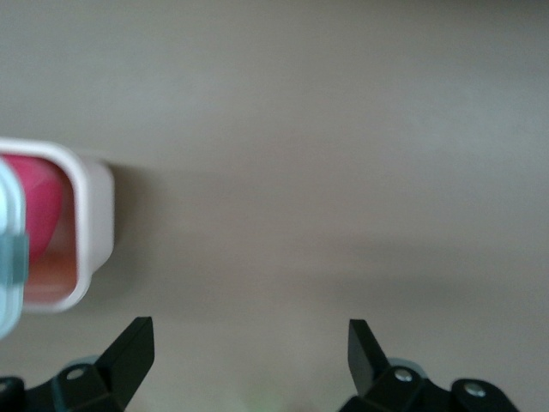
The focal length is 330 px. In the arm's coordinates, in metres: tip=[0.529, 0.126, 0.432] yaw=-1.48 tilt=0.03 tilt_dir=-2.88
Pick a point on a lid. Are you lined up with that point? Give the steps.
Lid: at (14, 240)
Where the gripper would land: (267, 206)
Error right in the image ≈ -0.296 m
Error up in the image ≈ -0.007 m
Image right, in the arm's axes = (cos(yaw), sin(yaw)) = (cos(-1.48), sin(-1.48)) = (0.091, -0.996)
Image up, in the arm's axes = (-sin(yaw), cos(yaw)) = (0.996, 0.091)
Move = error right × image right + error up × image up = -0.296 × (0.091, -0.996) + (-0.007) × (0.996, 0.091) = (-0.034, 0.294) m
Goal = tip + move = (0.529, 0.126) + (-0.034, 0.294) = (0.495, 0.420) m
Distance to move = √((-0.034)² + 0.294²) = 0.296 m
Lined up (within 0.02 m)? 0.296 ≥ 0.02, so no
